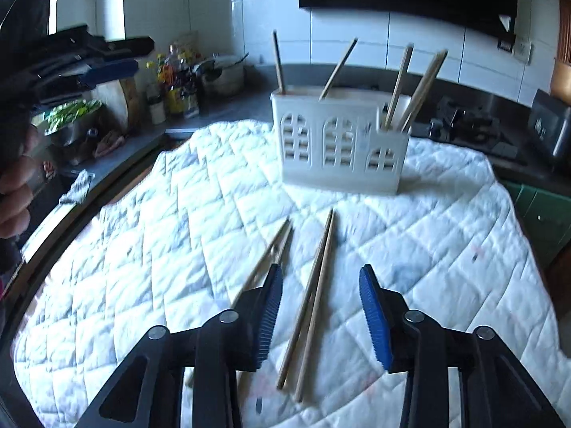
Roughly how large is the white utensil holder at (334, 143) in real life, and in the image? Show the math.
True span ≈ 18.5 cm
Edge pixels: (276, 135), (407, 144)
Apparent span = √((407 - 276)² + (144 - 135)²) = 131 px
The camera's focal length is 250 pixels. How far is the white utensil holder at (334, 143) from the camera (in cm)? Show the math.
Distance from the camera = focal length · true span / apparent span = 250 · 18.5 / 131 = 35.3 cm
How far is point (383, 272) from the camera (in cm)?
26.3
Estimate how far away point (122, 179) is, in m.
0.56
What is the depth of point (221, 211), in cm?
34.1
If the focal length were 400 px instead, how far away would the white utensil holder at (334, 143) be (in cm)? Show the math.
Distance from the camera = focal length · true span / apparent span = 400 · 18.5 / 131 = 56.5 cm
